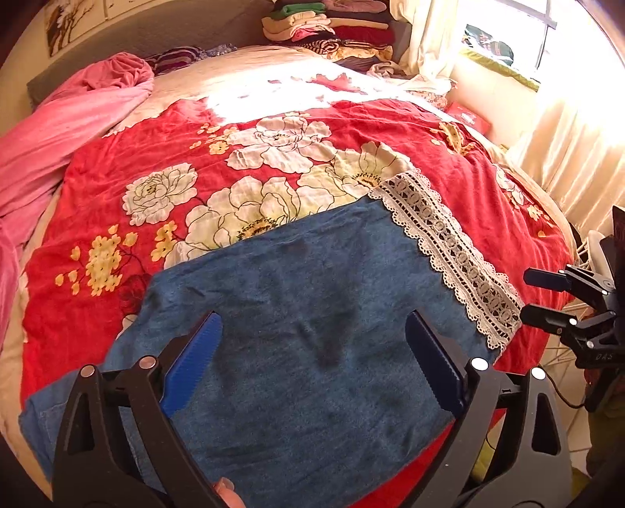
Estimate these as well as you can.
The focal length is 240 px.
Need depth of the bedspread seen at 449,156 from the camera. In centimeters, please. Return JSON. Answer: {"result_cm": 30.9}
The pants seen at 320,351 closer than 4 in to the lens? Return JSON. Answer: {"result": false}
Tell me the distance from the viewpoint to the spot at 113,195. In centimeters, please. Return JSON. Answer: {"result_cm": 24.8}
